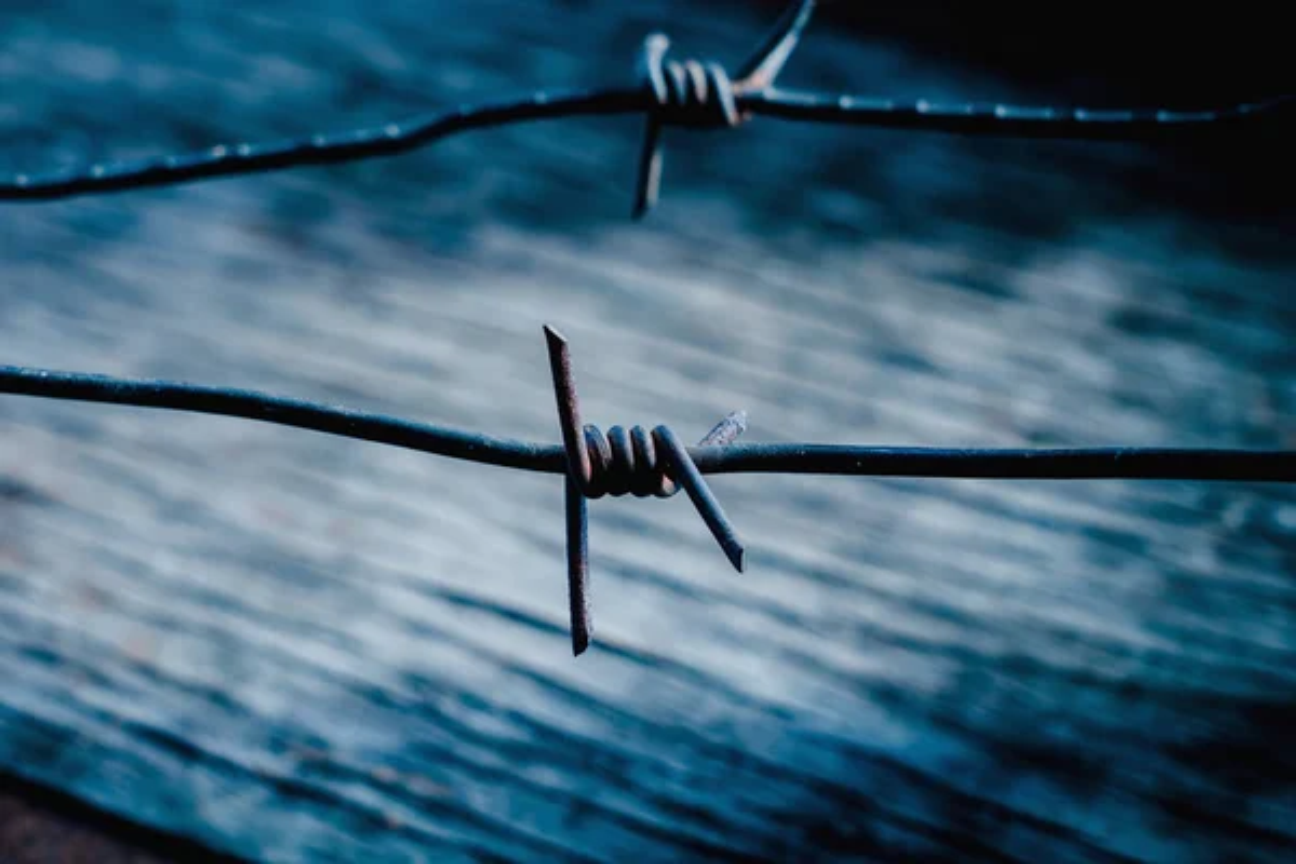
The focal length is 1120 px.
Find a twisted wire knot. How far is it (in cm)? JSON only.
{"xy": [623, 474], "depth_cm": 10.9}
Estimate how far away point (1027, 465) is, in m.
0.106
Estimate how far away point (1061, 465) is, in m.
0.106
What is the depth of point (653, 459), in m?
0.109
